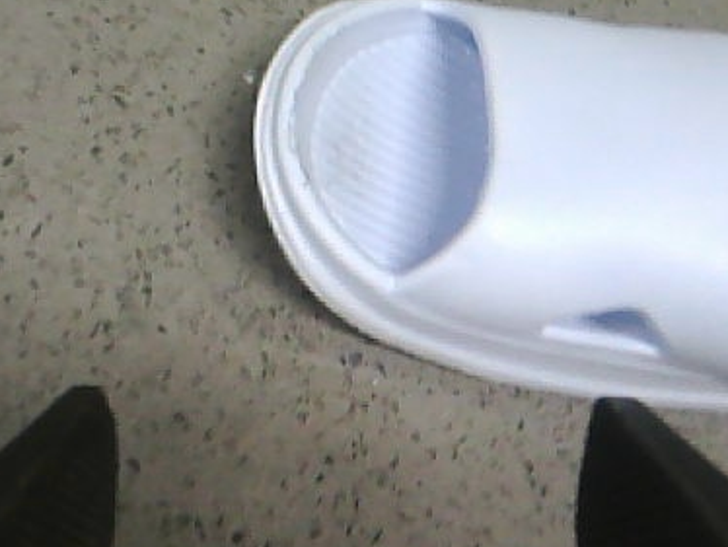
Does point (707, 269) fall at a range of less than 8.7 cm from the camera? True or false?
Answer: false
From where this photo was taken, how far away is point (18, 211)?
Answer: 20.7 cm
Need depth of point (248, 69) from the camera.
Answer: 24.4 cm
